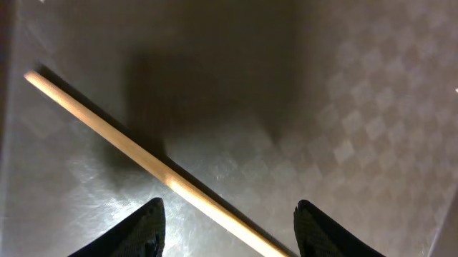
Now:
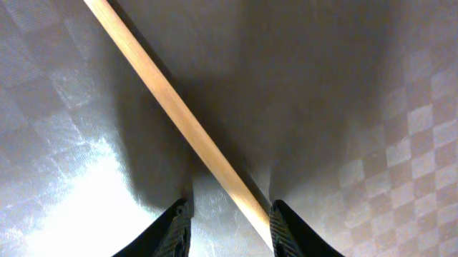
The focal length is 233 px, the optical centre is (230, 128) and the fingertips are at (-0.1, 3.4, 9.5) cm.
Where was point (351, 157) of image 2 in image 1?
[307, 164]
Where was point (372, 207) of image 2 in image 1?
[336, 197]
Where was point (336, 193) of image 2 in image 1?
[304, 195]
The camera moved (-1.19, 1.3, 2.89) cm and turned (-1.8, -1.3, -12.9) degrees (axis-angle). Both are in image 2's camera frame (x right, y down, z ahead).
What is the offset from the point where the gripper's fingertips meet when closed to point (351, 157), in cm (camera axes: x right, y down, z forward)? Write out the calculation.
Match in image 1: (307, 164)
Lens distortion: small
Corrected for the turn = (307, 164) rotated by (1.8, 1.3, 12.9) degrees = (303, 174)
Parallax in x = 303 − 351 = -48 px
Pixels from centre = 303 − 230 = 73 px
Depth = (focal length × move right − pixels from centre × move ahead) ÷ parallax = (233 × (-1.19) − 73 × 2.89) ÷ (-48) = (-277.27 − 210.97) ÷ (-48) = -488.24 ÷ (-48) = 10.2 cm
Right of the camera = (x − centre x) × depth ÷ focal length = (351 − 230) × 10.2 ÷ 233 = 5.3 cm
Down from the camera = (y − centre y) × depth ÷ focal length = (157 − 128) × 10.2 ÷ 233 = 1.3 cm
From the fingertips = (right, down, depth) − fingertips = (5.3, 1.3, 10.2) − (-0.1, 3.4, 9.5) = (5.4, -2.1, 0.7) cm
Is that point where the fingertips would close? no
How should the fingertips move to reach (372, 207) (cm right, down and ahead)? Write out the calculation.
Match in image 1: (336, 197)
Lens distortion: small
Corrected for the turn = (336, 197) rotated by (1.8, 1.3, 12.9) degrees = (324, 212)
Parallax in x = 324 − 372 = -48 px
Pixels from centre = 324 − 230 = 94 px
Depth = (focal length × move right − pixels from centre × move ahead) ÷ parallax = (233 × (-1.19) − 94 × 2.89) ÷ (-48) = (-277.27 − 271.66) ÷ (-48) = -548.93 ÷ (-48) = 11.4 cm
Right of the camera = (x − centre x) × depth ÷ focal length = (372 − 230) × 11.4 ÷ 233 = 6.9 cm
Down from the camera = (y − centre y) × depth ÷ focal length = (207 − 128) × 11.4 ÷ 233 = 3.9 cm
From the fingertips = (right, down, depth) − fingertips = (6.9, 3.9, 11.4) − (-0.1, 3.4, 9.5) = (7.0, 0.5, 1.9) cm
Is that point where the fingertips would close? no
